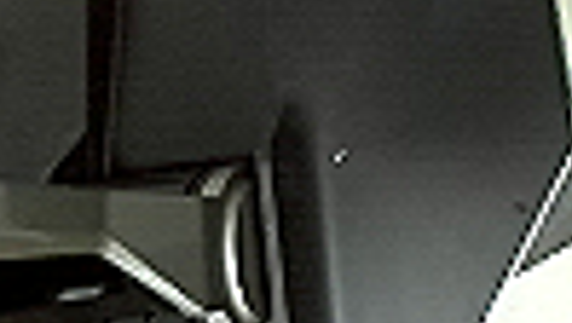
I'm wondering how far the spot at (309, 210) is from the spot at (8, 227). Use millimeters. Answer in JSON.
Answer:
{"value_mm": 209}
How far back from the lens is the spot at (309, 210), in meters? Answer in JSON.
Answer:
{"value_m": 0.402}
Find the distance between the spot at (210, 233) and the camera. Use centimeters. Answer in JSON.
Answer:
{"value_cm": 34.5}
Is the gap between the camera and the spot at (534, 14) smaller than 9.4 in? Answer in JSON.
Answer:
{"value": false}
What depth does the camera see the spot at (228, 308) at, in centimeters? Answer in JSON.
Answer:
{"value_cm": 34.5}
